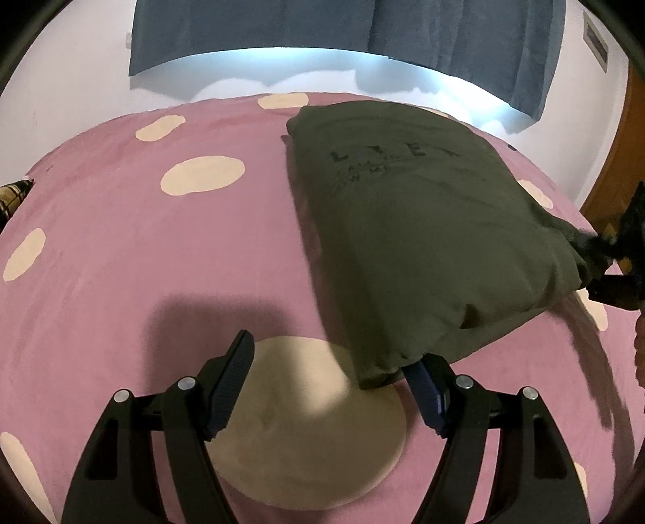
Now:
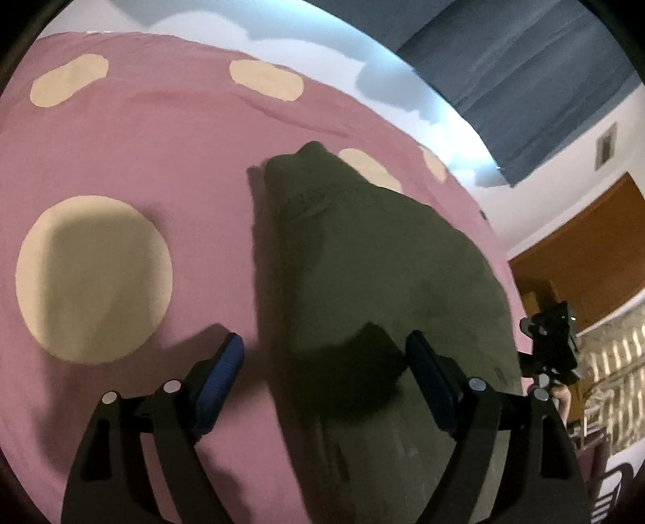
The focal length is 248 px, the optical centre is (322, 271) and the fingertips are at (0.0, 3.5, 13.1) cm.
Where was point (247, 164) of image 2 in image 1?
[278, 133]
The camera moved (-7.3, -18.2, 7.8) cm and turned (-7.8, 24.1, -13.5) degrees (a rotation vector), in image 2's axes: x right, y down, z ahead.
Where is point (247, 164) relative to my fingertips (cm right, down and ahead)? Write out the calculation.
Match in image 1: (278, 133)
Lens distortion: too large to triangulate
Depth by eye ~ 15.8 cm
Right of the camera ~ -5.3 cm
Down from the camera ~ -7.5 cm
Offset = (right, down, depth) - fingertips = (-5.3, -7.5, 15.8) - (0.0, 3.5, 13.1) = (-5.3, -11.0, 2.7) cm
Between the fingers? no
